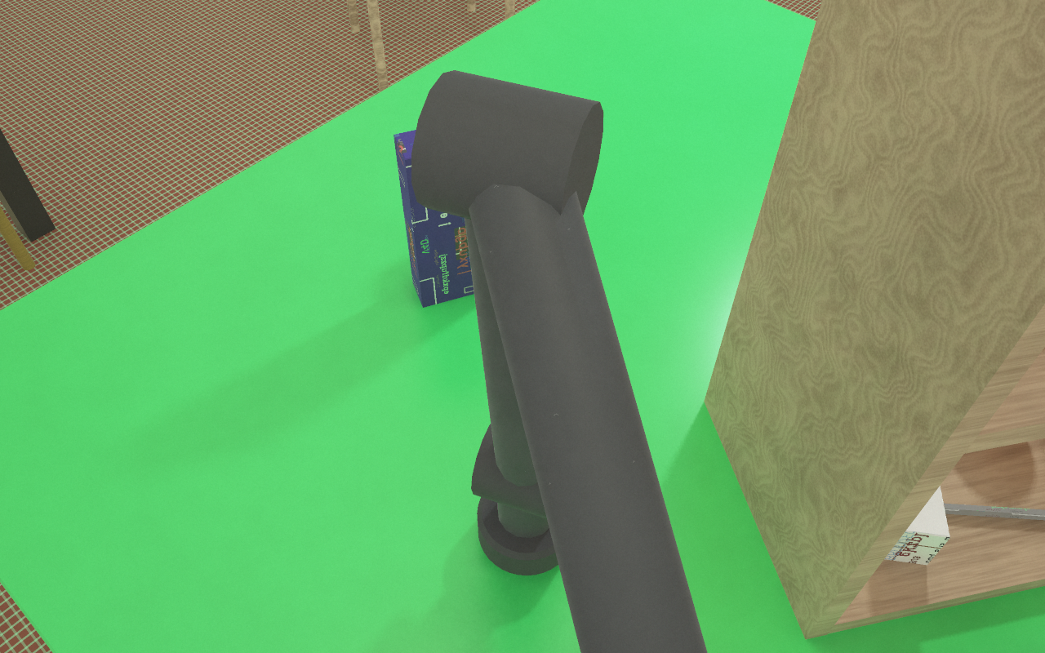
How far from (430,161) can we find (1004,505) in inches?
23.19

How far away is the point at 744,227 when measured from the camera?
923 mm

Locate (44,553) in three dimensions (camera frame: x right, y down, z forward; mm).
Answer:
(-377, 179, 675)

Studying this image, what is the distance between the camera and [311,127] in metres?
2.366

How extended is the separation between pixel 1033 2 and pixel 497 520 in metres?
0.479

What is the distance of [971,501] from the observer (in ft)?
2.271

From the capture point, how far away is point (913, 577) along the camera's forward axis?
650 mm

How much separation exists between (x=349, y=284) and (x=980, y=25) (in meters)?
0.629

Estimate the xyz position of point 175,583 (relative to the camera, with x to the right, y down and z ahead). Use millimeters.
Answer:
(-268, 198, 660)

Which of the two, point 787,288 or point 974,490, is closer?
point 787,288

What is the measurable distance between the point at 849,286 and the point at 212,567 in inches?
20.09

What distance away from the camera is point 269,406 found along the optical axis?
0.768 metres

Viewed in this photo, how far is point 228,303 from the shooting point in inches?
33.33

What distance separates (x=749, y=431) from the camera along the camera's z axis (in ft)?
2.235

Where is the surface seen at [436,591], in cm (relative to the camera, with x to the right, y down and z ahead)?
(-6.6, 20.3, 65.8)

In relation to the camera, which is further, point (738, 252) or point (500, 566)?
point (738, 252)

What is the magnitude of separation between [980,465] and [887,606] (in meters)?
0.164

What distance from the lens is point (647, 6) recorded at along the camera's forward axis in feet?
3.984

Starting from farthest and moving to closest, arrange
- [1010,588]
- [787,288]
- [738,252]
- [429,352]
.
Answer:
1. [738,252]
2. [429,352]
3. [1010,588]
4. [787,288]

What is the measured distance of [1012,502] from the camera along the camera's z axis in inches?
27.25

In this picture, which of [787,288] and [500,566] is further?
[500,566]

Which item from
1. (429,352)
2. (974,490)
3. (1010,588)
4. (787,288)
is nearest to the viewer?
(787,288)

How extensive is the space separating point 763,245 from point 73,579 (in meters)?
0.577
